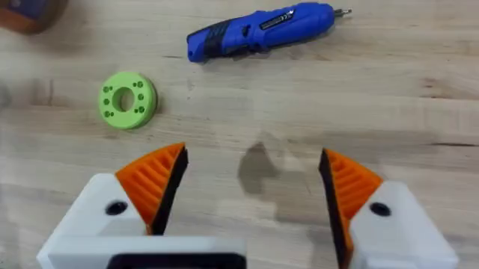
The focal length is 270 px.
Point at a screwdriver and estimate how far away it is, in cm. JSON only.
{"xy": [257, 30], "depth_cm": 36.1}
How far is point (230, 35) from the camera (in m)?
0.371
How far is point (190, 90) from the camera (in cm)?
41.7
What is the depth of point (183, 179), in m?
0.408
